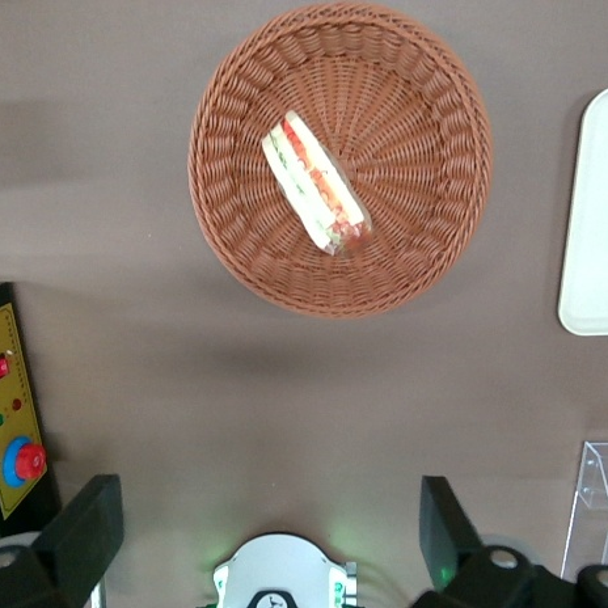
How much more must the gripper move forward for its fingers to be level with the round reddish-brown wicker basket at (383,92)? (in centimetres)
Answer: 38.2 cm
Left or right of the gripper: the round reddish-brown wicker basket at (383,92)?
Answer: Right
